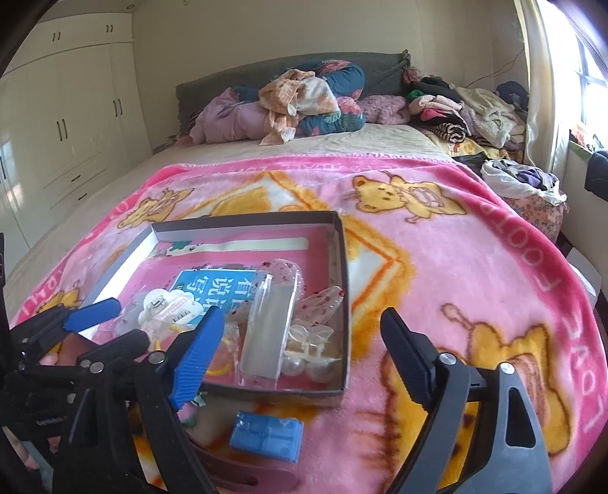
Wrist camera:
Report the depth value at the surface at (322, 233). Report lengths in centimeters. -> 30.6 cm
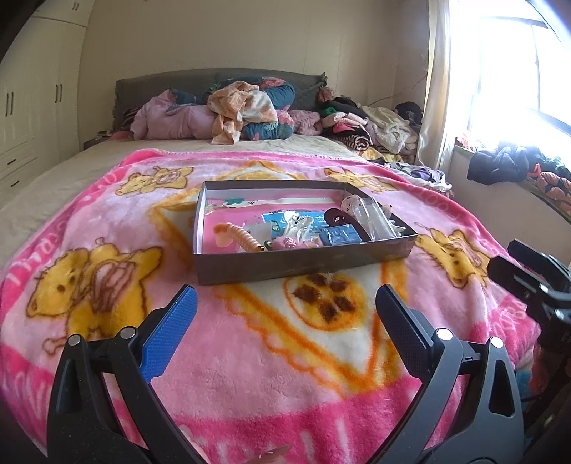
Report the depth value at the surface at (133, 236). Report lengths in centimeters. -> 27.2 cm
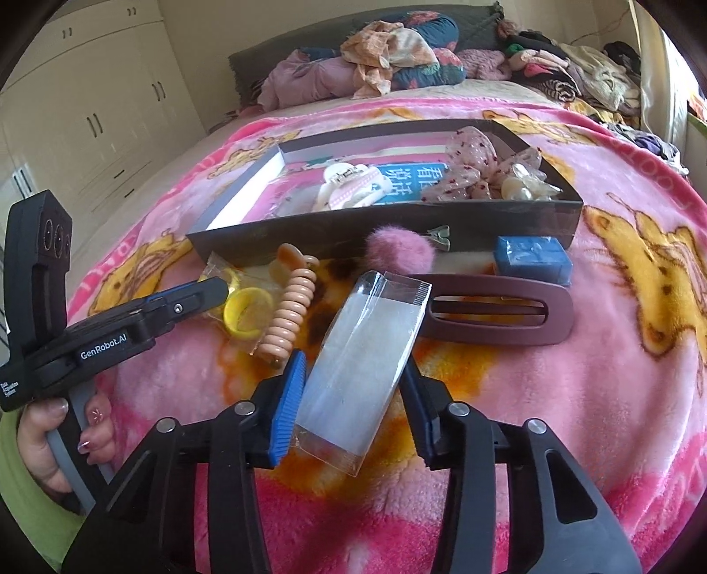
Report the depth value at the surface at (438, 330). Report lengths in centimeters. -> 12.7 cm
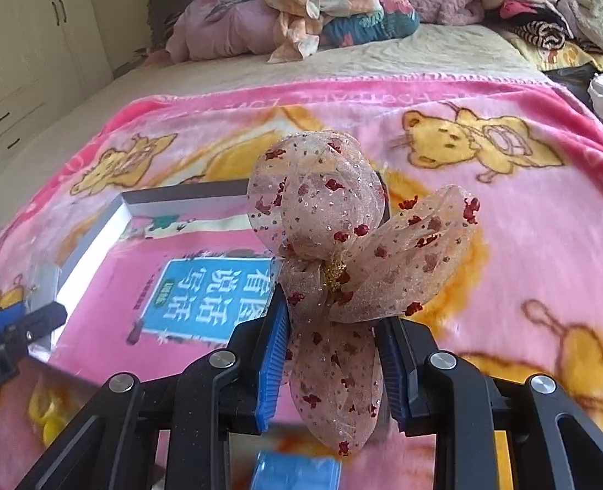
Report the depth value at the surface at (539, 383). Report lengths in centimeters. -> 6.3 cm
